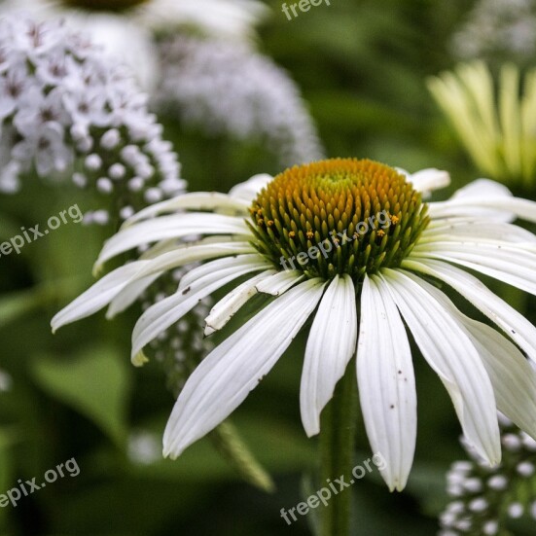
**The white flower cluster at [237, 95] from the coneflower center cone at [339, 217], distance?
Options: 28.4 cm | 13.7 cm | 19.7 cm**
13.7 cm

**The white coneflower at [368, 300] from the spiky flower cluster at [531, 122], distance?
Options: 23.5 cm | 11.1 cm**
11.1 cm

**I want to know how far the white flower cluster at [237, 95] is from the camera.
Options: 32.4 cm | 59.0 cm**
32.4 cm

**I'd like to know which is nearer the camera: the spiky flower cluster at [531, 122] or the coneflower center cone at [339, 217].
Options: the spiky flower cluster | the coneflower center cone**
the coneflower center cone

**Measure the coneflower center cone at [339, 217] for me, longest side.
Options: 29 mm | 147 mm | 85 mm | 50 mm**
29 mm

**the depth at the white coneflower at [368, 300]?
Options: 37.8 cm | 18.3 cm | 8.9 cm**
18.3 cm

